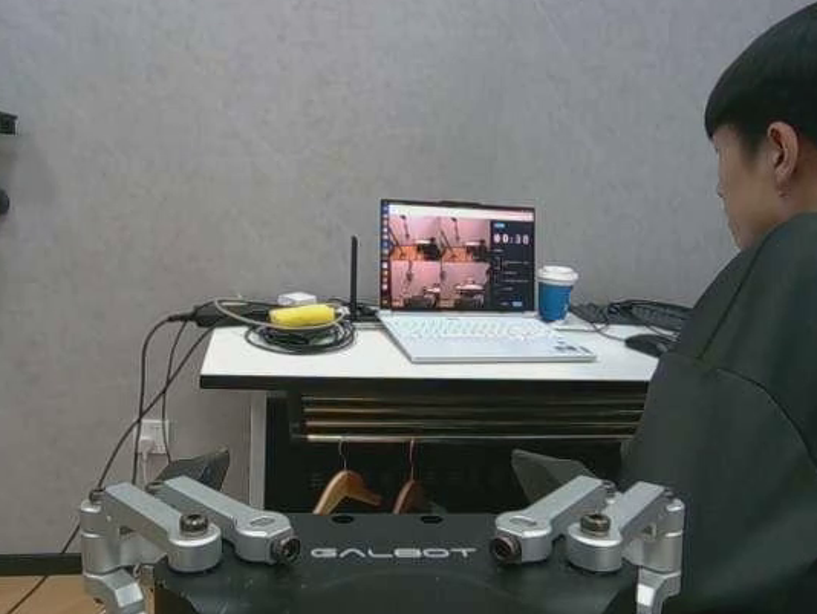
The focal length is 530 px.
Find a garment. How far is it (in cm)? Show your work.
Location: (739, 427)
Edge pixels: (730, 262), (730, 610)
Span in pixels = 610 - 262 = 348 px
True span ≈ 28.4 cm
Depth = focal length · true span / span in pixels = 530 · 28.4 / 348 = 43.3 cm
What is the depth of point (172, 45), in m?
1.052
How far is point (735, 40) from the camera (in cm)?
118.5
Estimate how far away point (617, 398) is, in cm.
85.2
